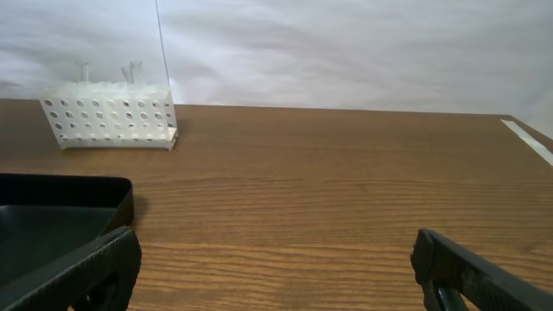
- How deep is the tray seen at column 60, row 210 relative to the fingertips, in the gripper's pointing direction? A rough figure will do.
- About 0.19 meters along the axis.
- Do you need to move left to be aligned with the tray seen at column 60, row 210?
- yes
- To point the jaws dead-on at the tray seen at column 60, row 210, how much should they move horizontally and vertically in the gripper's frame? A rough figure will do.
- Go 0.26 meters left and 0.14 meters down.
